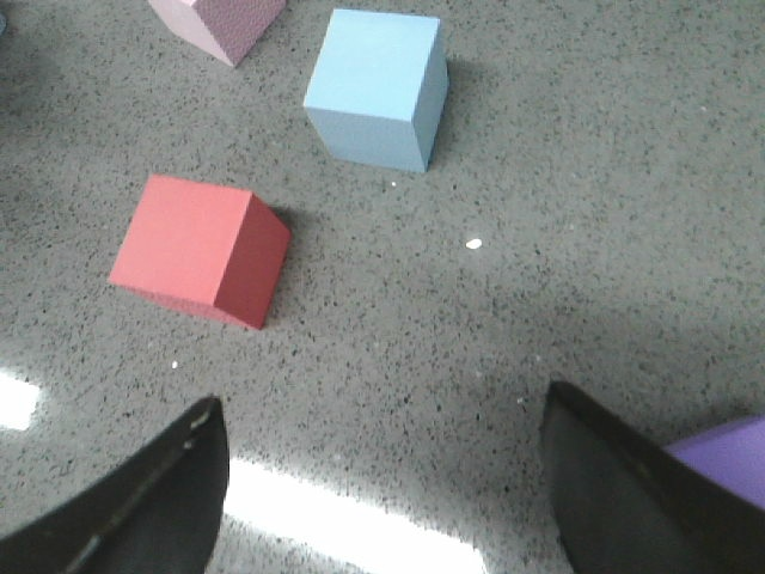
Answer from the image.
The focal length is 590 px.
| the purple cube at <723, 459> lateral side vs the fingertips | right |
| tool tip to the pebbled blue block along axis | 0.213 m |
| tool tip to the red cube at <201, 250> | 0.202 m |
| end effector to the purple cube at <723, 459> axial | 0.086 m |
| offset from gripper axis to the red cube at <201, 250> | left 0.092 m; down 0.021 m |
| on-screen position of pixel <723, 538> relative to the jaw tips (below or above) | below |
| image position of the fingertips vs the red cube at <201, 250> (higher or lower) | lower |
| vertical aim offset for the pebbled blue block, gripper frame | up 0.054 m |
